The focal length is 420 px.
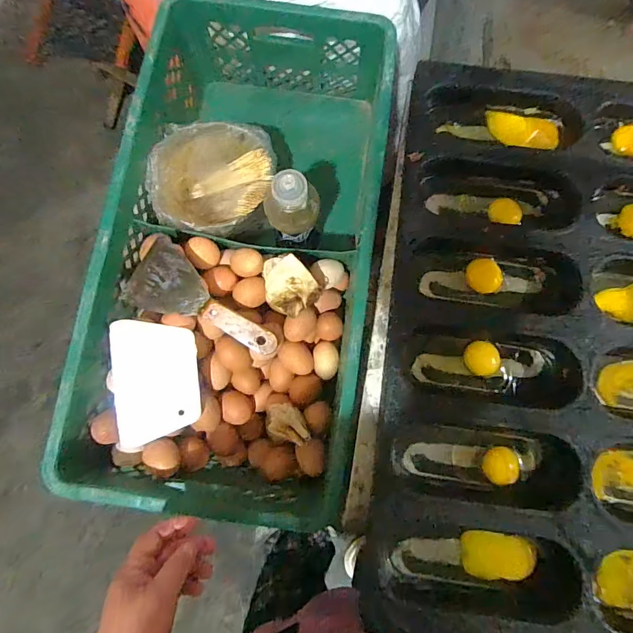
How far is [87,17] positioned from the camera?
1028mm

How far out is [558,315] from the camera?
1.449 feet

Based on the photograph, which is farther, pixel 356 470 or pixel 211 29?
pixel 211 29

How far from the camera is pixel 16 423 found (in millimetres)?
1281

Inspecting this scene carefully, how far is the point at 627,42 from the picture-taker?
0.536 meters

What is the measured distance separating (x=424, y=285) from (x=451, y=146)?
0.602ft

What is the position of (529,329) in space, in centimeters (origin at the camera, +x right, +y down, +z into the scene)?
(23.2, 1.2, 45.2)

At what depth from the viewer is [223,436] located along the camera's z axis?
1.926ft

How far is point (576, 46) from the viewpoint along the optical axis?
52.7 centimetres

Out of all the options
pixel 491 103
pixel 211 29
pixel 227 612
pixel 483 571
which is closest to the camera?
pixel 483 571

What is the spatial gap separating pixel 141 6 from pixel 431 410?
943 millimetres

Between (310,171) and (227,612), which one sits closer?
(310,171)

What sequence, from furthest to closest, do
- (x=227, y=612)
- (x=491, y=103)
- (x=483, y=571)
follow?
(x=227, y=612) → (x=491, y=103) → (x=483, y=571)

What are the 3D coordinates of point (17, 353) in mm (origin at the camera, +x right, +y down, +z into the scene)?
(-881, 103, 1293)

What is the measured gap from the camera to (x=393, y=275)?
48.3 centimetres

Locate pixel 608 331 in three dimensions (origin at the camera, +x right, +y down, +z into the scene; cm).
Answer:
(30.6, 1.4, 43.2)

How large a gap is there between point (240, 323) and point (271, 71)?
445 mm

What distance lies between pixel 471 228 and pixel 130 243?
441 millimetres

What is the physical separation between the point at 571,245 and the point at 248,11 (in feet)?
1.767

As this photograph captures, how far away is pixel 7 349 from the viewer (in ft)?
4.201

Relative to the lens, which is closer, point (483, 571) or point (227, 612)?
point (483, 571)

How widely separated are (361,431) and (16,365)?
48.98 inches

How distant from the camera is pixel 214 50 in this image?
25.91 inches
